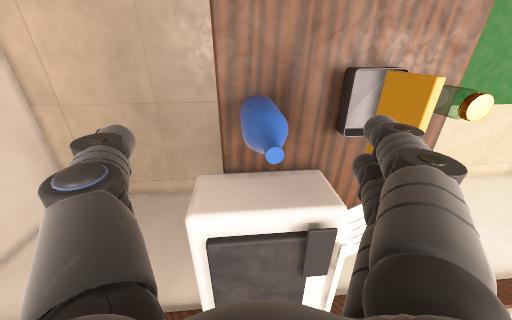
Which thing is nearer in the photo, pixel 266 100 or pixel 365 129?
pixel 365 129

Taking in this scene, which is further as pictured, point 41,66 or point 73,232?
point 41,66

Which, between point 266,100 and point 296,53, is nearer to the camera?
point 266,100

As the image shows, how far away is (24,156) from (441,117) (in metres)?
1.761

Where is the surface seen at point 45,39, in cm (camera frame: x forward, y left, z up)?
(100.4, 99.4, 56.9)

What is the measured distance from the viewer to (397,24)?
0.449 m

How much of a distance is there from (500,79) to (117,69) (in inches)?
86.74

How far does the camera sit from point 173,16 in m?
1.010

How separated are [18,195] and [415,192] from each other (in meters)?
1.584

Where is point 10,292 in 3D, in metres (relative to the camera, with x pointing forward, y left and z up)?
(0.848, 0.979, -0.529)

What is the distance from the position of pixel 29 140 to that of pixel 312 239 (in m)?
1.506

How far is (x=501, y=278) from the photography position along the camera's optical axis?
90.0 cm

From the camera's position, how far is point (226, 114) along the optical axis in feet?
1.647

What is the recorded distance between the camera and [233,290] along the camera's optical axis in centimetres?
48.5

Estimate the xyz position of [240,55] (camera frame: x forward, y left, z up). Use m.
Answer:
(0.448, 0.033, 0.220)

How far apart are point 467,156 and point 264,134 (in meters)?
1.957

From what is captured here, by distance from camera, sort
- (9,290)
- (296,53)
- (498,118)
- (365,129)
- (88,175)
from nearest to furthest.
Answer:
(88,175) < (365,129) < (296,53) < (9,290) < (498,118)

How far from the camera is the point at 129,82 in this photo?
3.676 ft

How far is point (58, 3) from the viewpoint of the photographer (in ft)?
3.114

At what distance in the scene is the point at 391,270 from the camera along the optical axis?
0.046 meters

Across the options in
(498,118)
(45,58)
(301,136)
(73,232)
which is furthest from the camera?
(498,118)

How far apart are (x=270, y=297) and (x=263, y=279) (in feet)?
0.239

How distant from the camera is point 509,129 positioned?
1476 mm
